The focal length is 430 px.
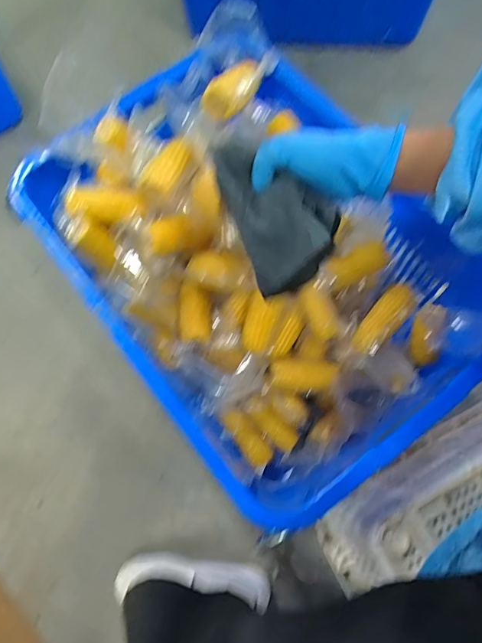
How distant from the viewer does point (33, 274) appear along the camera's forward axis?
923mm

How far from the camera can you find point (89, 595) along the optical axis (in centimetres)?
68.4

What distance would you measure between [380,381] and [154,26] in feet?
3.198

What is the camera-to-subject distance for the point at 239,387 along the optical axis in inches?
27.73

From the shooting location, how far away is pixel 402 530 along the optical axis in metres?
0.491

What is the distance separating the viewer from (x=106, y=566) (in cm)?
70.2

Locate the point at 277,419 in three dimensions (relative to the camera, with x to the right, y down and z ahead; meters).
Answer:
(0.060, 0.164, 0.702)

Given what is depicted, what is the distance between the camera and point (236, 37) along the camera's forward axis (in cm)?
67.3

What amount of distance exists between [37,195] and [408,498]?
647 millimetres

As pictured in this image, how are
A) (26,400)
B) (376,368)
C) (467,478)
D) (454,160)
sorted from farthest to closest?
(26,400) > (376,368) > (467,478) > (454,160)

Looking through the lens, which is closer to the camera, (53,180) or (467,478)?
(467,478)

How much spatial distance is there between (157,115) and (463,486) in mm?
665

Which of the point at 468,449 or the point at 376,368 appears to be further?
the point at 376,368

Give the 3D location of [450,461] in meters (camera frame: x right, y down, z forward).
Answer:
(0.277, 0.186, 0.554)

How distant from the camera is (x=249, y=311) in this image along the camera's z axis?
0.661 meters

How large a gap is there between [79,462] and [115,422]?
0.093m

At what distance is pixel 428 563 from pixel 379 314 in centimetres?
34.8

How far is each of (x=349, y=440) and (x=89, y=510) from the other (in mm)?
462

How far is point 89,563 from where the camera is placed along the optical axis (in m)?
0.703

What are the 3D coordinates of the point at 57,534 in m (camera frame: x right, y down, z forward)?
(-0.317, 0.369, 0.713)

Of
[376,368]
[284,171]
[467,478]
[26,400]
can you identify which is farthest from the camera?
[26,400]

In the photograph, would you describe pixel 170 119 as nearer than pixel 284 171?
No

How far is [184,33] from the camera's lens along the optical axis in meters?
1.072
